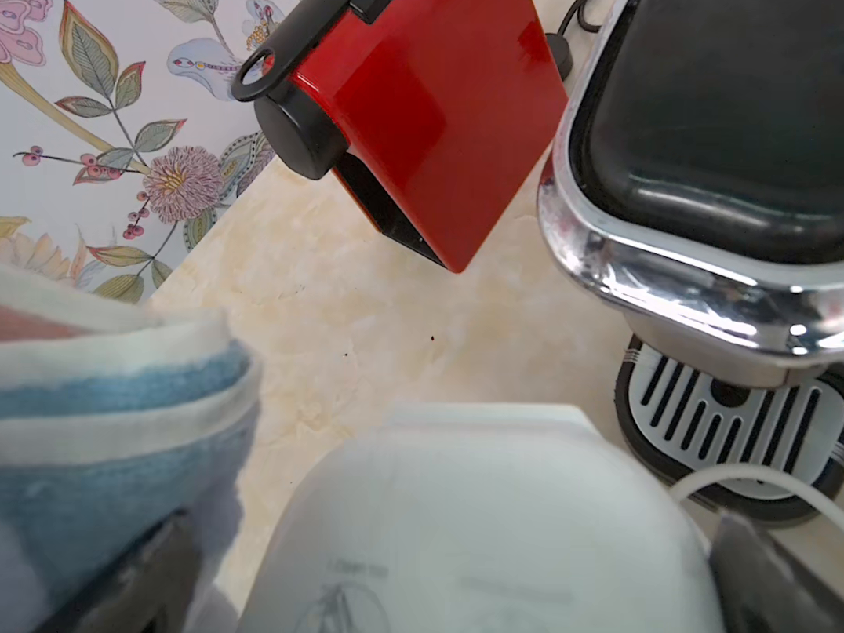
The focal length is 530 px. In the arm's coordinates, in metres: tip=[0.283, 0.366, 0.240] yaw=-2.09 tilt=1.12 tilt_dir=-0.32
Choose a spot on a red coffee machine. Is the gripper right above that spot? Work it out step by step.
Red coffee machine: pixel (404, 90)
Spot straight below the gripper: (456, 549)
Offset right in the image ~ -0.075 m
Offset up in the image ~ 0.260 m
Image right, in the arm's axes = (cos(yaw), sin(yaw)) = (cos(-2.09), sin(-2.09)) = (-0.496, -0.868)
Image up, in the arm's axes = (-sin(yaw), cos(yaw)) = (0.868, -0.496)
Move = offset right * image right + offset up * image up = -0.075 * (-0.496, -0.868) + 0.260 * (0.868, -0.496) = (0.263, -0.064) m
Goal = tip + move = (0.283, 0.366) + (0.263, -0.064) = (0.546, 0.302) m
Distance to move = sqrt(0.263**2 + (-0.064)**2) = 0.271 m
Lined up (within 0.02 m)? 0.271 >= 0.02, so no
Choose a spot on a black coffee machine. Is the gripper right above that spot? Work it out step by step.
Black coffee machine: pixel (802, 87)
Spot straight below the gripper: (456, 549)
Offset right in the image ~ 0.083 m
Offset up in the image ~ 0.082 m
Image right, in the arm's axes = (cos(yaw), sin(yaw)) = (cos(-2.09), sin(-2.09)) = (-0.496, -0.868)
Image up, in the arm's axes = (-sin(yaw), cos(yaw)) = (0.868, -0.496)
Move = offset right * image right + offset up * image up = 0.083 * (-0.496, -0.868) + 0.082 * (0.868, -0.496) = (0.030, -0.113) m
Goal = tip + move = (0.283, 0.366) + (0.030, -0.113) = (0.313, 0.253) m
Distance to move = sqrt(0.030**2 + (-0.113)**2) = 0.117 m
Lined up (within 0.02 m)? 0.117 >= 0.02, so no
